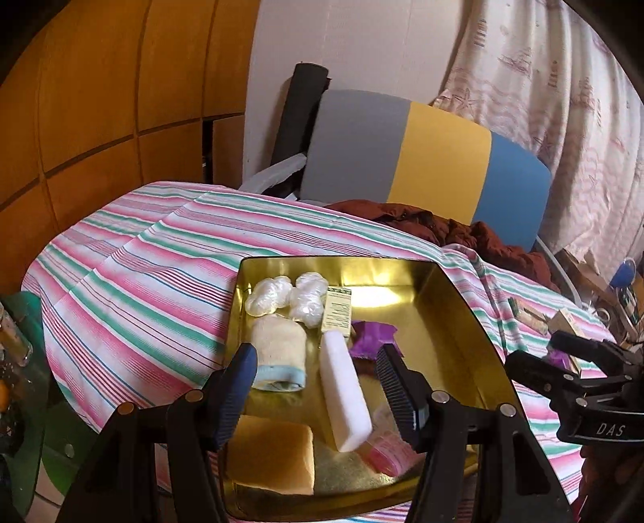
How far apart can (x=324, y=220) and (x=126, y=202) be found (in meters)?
0.541

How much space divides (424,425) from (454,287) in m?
0.275

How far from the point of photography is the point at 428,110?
76.1 centimetres

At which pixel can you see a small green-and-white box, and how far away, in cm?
(337, 314), 26.7 cm

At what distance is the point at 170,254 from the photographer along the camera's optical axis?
0.363m

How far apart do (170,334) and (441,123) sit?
1.109 meters

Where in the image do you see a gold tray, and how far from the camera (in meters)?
[455, 306], 0.290 meters

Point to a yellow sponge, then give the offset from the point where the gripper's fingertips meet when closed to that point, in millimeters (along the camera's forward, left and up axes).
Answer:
(270, 455), offset (14, 33, -91)

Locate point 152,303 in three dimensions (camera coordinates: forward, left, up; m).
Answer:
(0.280, 0.220, -0.031)

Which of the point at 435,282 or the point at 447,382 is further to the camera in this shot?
the point at 435,282

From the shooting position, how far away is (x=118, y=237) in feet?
1.256

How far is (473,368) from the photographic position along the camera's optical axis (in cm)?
24.6

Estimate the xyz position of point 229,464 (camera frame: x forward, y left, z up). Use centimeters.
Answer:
(13.4, 6.2, -13.2)

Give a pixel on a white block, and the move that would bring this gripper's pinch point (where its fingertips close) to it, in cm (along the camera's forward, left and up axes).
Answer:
(344, 398), offset (3.7, -2.1, -5.3)

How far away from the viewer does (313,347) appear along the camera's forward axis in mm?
266

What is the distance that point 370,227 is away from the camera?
50.0cm

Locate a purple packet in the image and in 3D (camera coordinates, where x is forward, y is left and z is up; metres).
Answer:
[370, 338], at (0.249, -0.057, -0.060)

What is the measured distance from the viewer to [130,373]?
19.8cm

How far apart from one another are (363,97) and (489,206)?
0.704 m

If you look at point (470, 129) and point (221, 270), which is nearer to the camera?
point (221, 270)

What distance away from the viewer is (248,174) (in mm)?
1435

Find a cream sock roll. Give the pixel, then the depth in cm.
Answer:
[278,354], 20.8 cm

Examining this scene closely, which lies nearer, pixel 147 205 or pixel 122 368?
pixel 122 368
